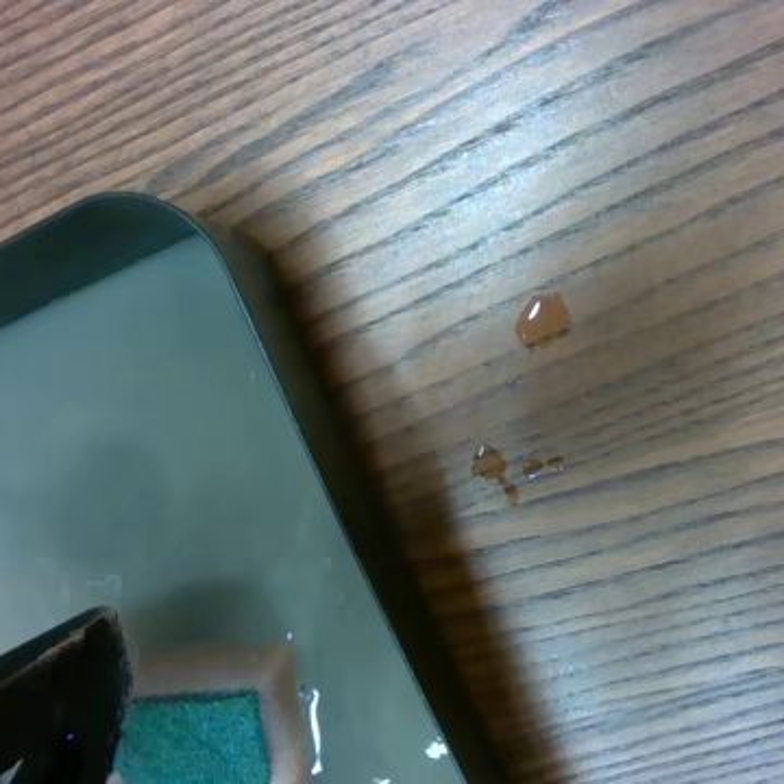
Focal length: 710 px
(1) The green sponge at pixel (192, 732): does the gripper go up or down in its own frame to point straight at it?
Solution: Down.
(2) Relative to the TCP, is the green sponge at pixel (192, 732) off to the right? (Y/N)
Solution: N.
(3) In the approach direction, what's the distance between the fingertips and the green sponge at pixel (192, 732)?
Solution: 6.4 centimeters.
